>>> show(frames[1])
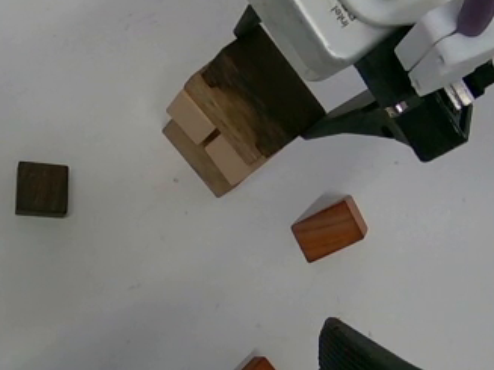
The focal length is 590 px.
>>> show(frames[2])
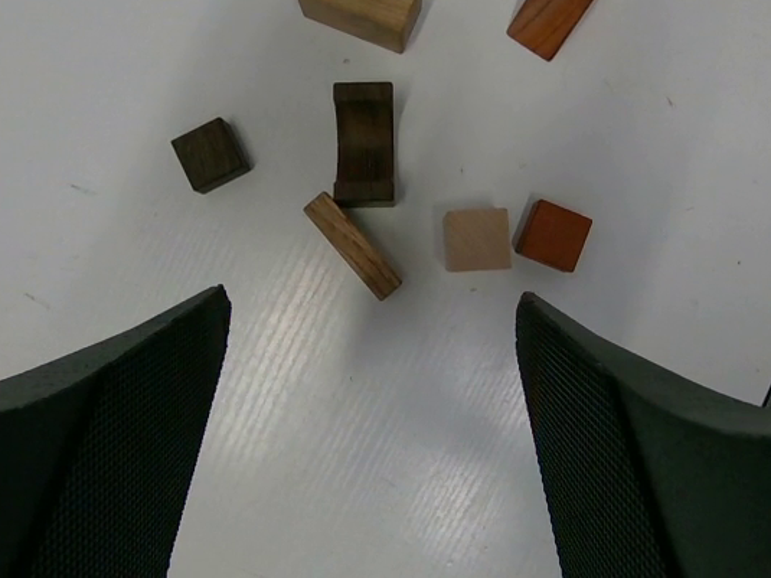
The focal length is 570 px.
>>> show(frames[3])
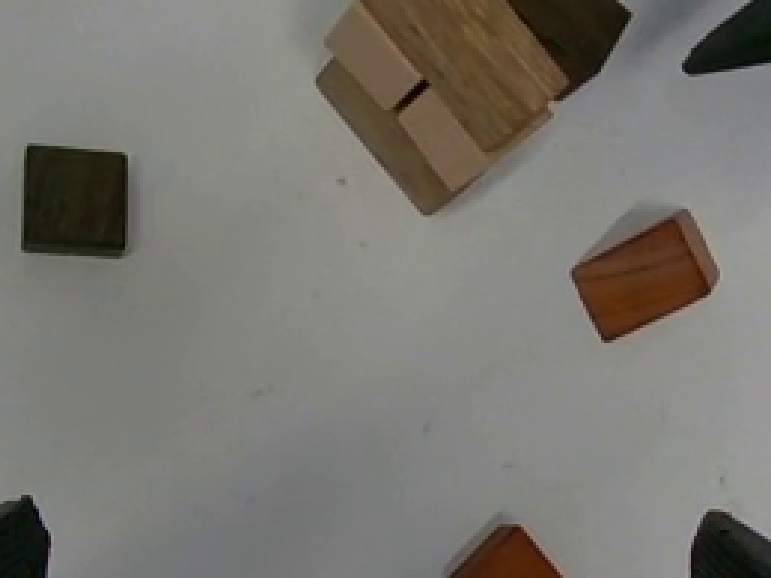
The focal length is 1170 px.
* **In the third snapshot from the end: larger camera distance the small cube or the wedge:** The wedge
